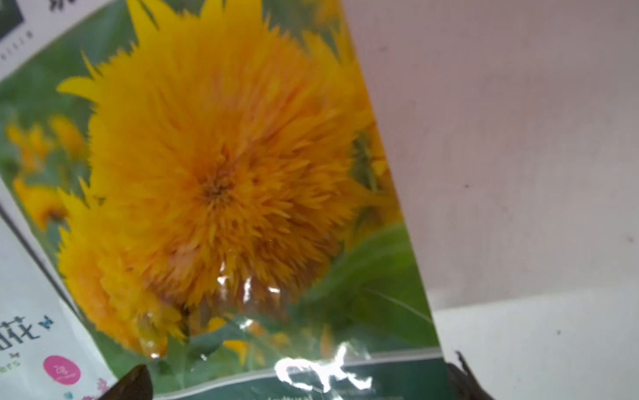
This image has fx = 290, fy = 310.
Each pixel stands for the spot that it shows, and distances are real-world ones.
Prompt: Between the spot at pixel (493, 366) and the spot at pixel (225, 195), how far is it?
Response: 13 cm.

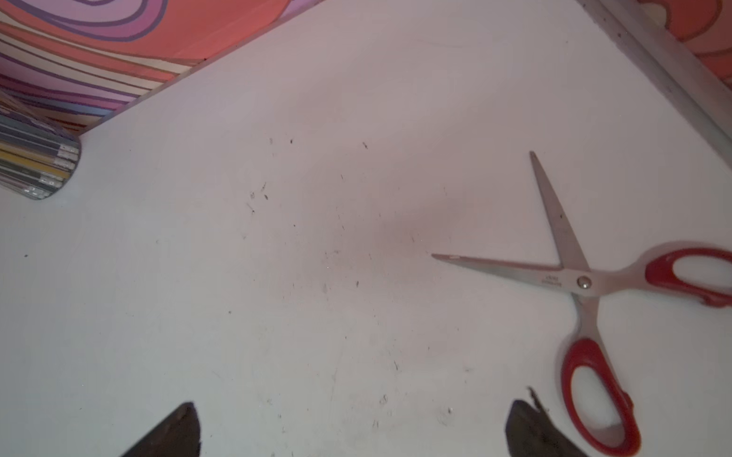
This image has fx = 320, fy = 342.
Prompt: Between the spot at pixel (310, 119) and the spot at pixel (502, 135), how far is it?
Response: 17 cm.

